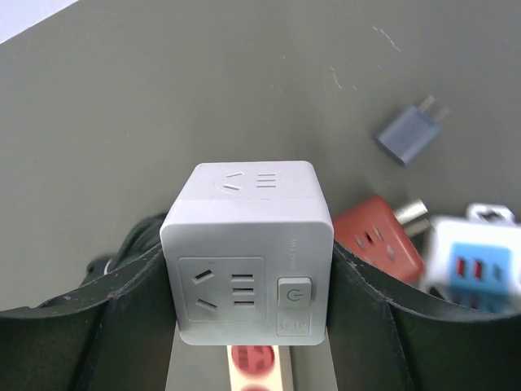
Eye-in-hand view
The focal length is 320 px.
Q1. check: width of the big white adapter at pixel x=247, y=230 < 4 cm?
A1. no

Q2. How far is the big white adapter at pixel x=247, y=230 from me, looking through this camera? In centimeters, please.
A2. ~10.4 cm

